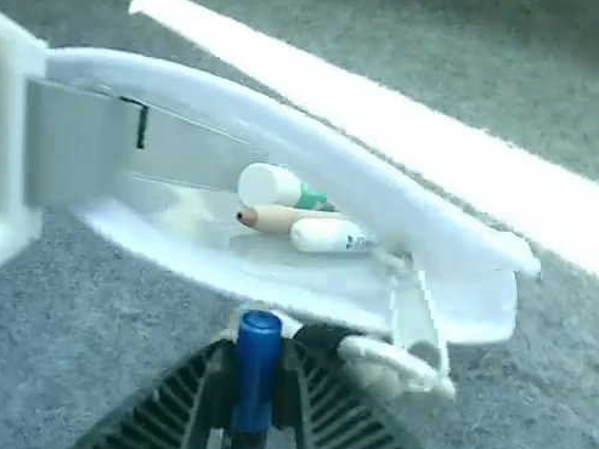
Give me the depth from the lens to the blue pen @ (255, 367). Maybe 123 mm.
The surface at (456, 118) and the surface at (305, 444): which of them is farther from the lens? The surface at (456, 118) is farther.
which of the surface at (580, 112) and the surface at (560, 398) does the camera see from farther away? the surface at (580, 112)
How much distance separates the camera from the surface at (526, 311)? I'd say 275 mm.
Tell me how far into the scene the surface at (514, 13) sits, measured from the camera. It's roughly 372 mm from the lens.
